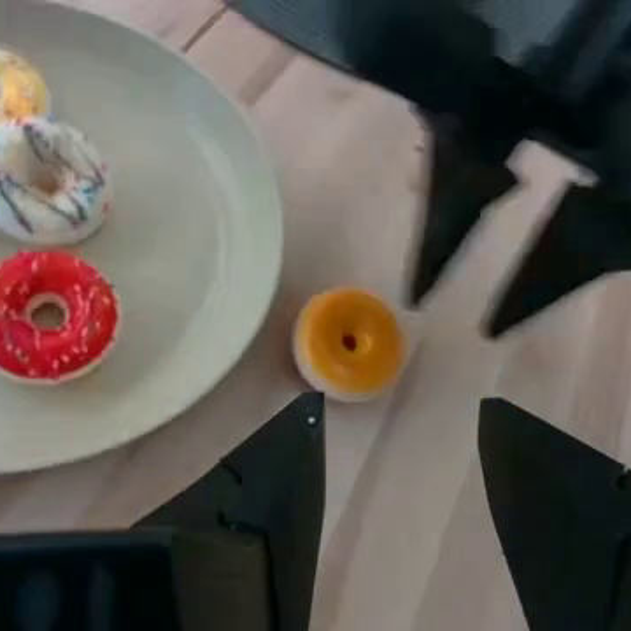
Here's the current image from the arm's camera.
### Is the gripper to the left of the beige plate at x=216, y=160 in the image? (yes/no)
No.

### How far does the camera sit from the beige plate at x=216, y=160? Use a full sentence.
The beige plate at x=216, y=160 has a depth from the camera of 265 mm.

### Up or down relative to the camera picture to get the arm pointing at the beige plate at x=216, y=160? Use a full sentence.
In the gripper's camera frame, the direction toward the beige plate at x=216, y=160 is up.

